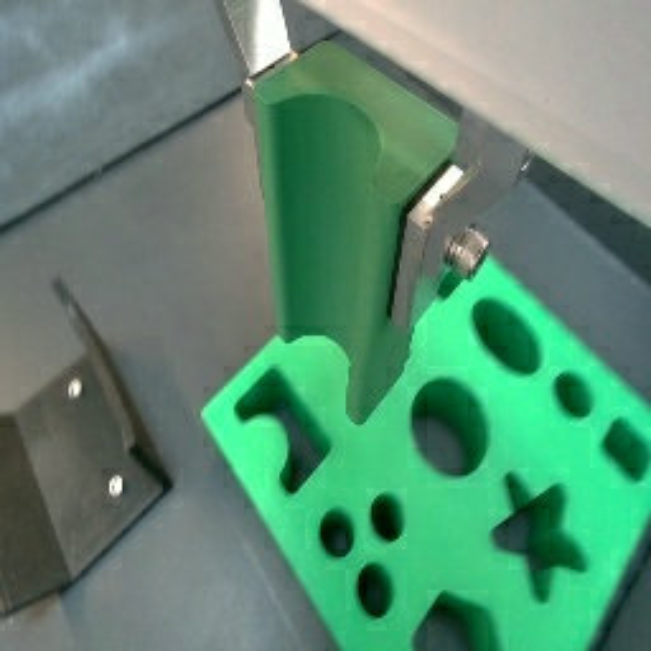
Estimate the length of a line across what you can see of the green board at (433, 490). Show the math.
Physical size: about 24.3 cm
Edge pixels: (298, 573), (617, 378)
Size in the image = sqrt((617 - 298)^2 + (573 - 378)^2) = 374 px
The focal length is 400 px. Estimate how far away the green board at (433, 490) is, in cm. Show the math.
Distance = focal length * physical size / size in the image = 400 * 24.3 / 374 = 26.0 cm
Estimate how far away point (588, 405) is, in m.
0.28
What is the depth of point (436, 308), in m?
0.30
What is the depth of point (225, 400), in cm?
27.3
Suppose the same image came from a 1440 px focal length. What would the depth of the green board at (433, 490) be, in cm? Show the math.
Distance = focal length * physical size / size in the image = 1440 * 24.3 / 374 = 93.6 cm
